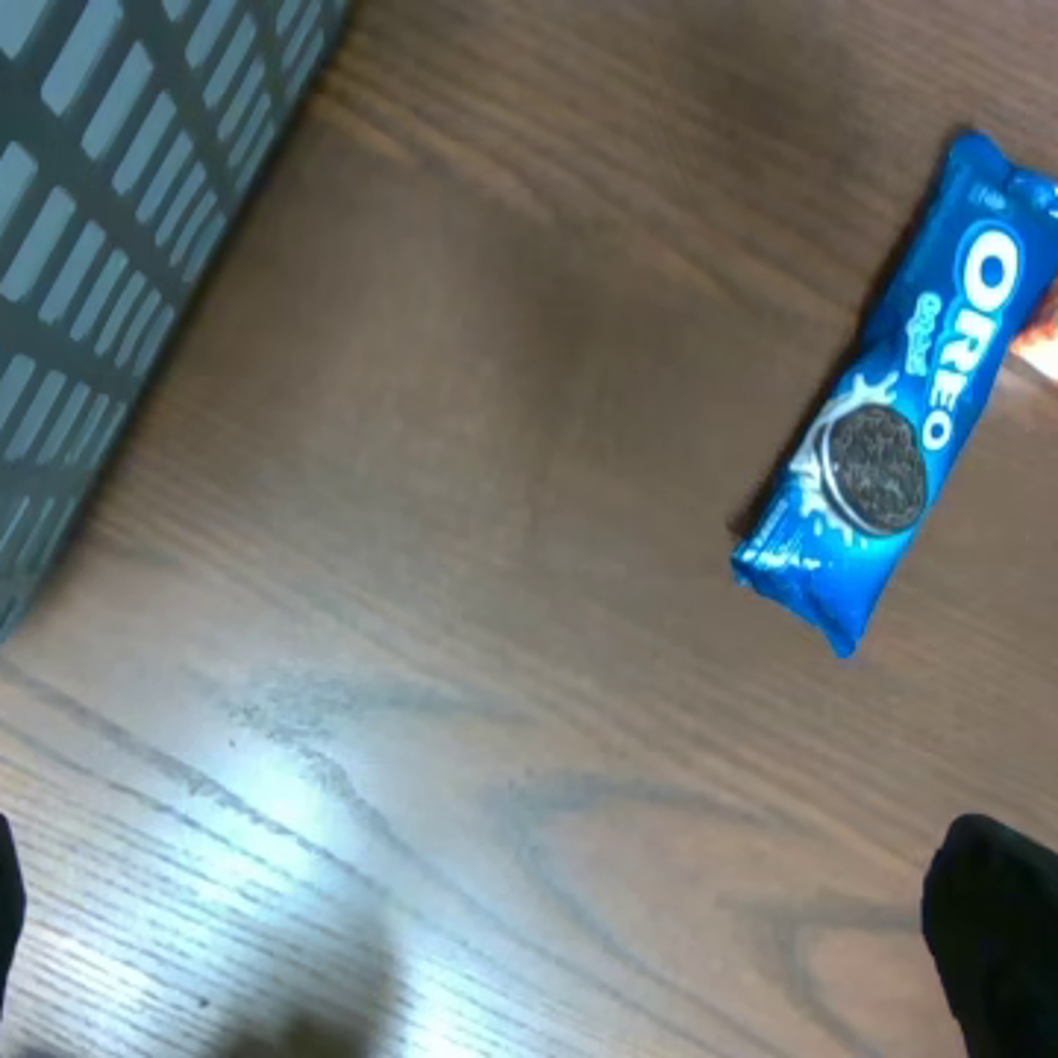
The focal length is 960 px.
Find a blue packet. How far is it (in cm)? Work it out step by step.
Pixel: (1006, 221)
Endpoints: (788, 603), (1029, 172)
Apparent span = √((1029 - 788)² + (603 - 172)²) = 494 px
True span ≈ 18.9 cm
Depth = focal length × true span / apparent span = 960 × 18.9 / 494 = 36.7 cm
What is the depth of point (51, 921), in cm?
36.2
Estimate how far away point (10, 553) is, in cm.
30.4
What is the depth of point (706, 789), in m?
0.367
